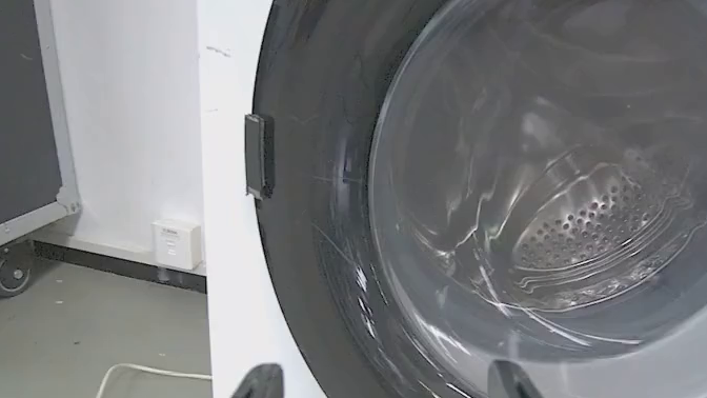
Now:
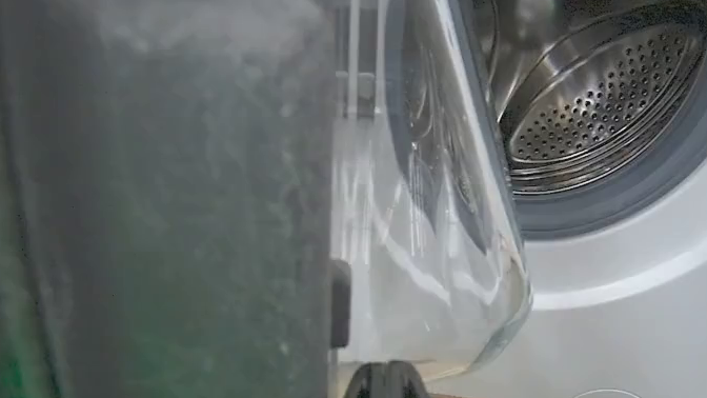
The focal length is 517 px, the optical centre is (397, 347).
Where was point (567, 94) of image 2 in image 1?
[570, 204]
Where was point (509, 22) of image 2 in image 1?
[513, 136]
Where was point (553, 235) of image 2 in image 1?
[567, 359]
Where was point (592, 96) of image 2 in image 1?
[596, 207]
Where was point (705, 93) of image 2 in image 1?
out of view
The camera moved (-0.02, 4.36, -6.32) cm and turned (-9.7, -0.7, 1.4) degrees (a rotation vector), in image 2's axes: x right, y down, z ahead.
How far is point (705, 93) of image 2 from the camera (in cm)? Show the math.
Match in image 1: out of view, so can't triangulate
Depth by eye ≈ 43.9 cm
